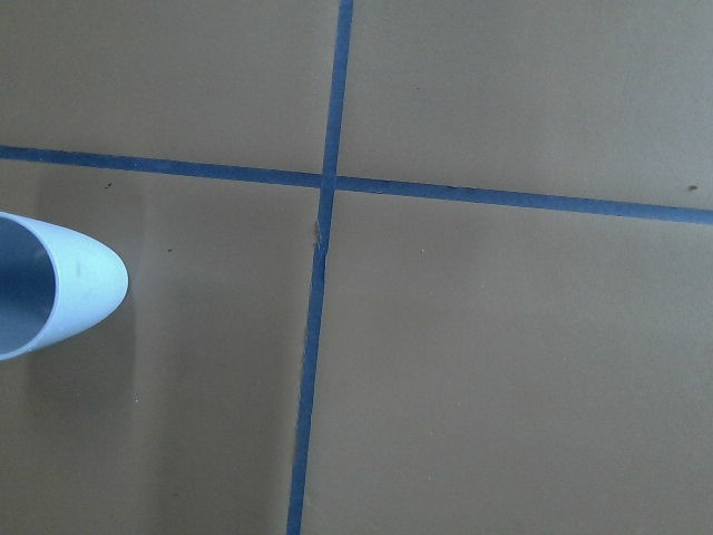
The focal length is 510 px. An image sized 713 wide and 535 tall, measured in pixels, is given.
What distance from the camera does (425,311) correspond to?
14.65 inches

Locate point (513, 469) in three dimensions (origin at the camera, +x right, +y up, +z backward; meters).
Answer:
(0.112, -0.147, -0.371)

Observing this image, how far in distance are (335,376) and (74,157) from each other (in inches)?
9.79

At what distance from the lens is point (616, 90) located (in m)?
0.37

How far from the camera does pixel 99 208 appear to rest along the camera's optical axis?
0.38 meters

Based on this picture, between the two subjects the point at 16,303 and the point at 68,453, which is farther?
the point at 68,453

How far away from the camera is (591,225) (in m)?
0.37

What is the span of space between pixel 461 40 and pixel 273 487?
13.81 inches

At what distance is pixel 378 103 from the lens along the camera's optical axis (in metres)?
0.37

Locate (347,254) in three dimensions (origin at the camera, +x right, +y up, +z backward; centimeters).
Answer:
(-0.8, 0.8, -37.3)

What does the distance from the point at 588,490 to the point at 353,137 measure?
0.31 metres

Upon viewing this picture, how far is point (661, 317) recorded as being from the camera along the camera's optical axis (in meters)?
0.37

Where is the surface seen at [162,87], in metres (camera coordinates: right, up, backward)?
(-0.143, 0.130, -0.375)

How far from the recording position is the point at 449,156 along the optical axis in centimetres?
37.2

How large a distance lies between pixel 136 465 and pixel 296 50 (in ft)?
1.06

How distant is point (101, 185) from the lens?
1.233 ft

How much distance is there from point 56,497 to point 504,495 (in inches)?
12.85

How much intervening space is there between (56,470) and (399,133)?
351mm

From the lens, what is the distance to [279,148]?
1.225 feet
